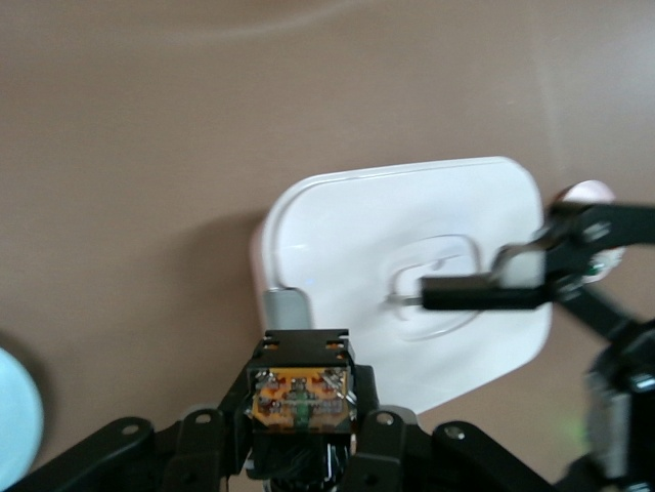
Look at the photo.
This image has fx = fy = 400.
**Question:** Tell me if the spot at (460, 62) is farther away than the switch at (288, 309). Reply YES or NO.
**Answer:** YES

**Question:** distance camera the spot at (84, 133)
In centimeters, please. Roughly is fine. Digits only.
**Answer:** 38

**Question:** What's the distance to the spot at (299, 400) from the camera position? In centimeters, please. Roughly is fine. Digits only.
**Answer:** 13

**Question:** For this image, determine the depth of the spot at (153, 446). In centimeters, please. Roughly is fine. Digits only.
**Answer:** 11

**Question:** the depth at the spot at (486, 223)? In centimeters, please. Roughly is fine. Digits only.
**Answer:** 42

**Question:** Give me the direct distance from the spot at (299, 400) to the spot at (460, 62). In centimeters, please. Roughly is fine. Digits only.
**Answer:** 60

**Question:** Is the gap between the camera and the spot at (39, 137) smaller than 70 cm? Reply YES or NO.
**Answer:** YES

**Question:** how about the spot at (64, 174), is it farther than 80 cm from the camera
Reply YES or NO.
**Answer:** NO

